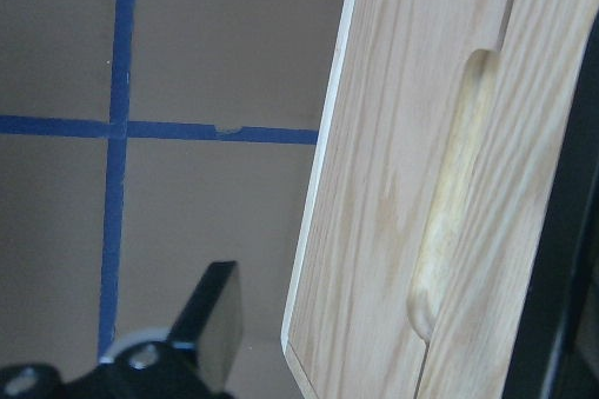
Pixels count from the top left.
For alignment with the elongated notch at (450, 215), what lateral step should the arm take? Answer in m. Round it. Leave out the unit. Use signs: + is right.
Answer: 0.02
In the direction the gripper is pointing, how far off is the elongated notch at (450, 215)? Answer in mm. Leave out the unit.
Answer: 68
